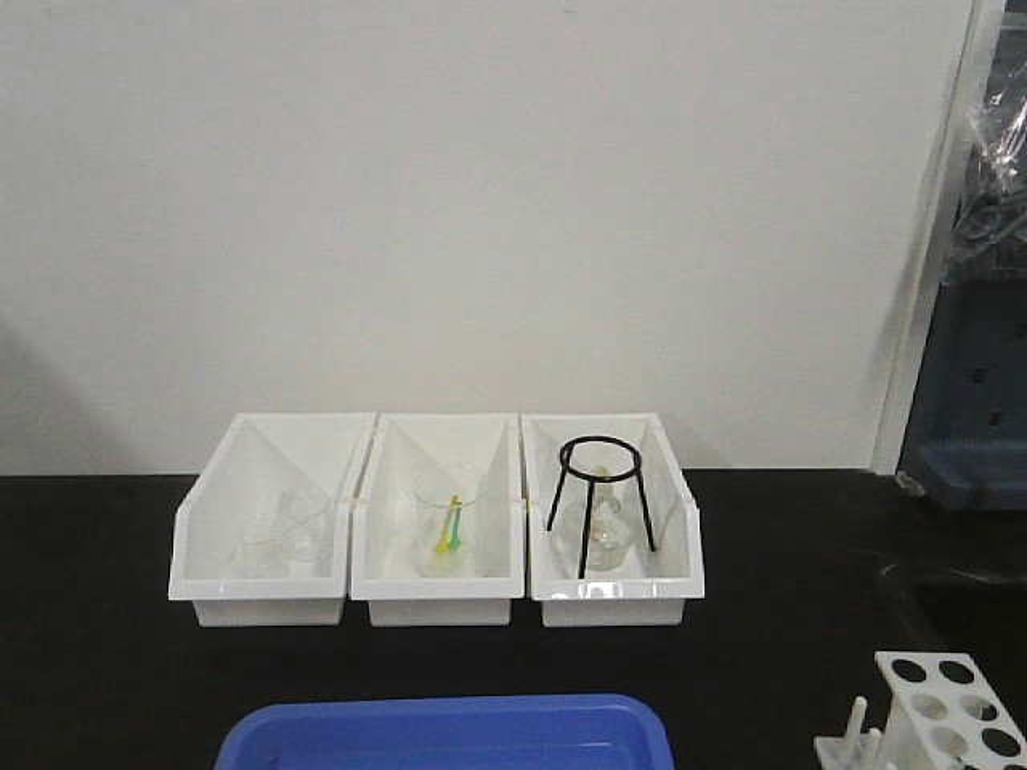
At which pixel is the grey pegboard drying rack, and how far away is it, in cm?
(965, 443), 93.9 cm
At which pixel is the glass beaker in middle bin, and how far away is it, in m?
(448, 531), 0.833 m
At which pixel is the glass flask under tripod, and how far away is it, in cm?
(600, 538), 82.0 cm
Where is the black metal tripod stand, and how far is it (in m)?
(567, 451), 0.888 m
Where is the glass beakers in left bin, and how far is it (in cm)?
(268, 538), 85.3 cm
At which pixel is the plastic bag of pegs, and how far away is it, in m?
(986, 244), 0.781 m
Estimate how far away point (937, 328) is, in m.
0.89
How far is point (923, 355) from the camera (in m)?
0.91
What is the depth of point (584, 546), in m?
0.82
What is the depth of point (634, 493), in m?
0.91
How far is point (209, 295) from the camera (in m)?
0.89
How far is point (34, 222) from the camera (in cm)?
85.0
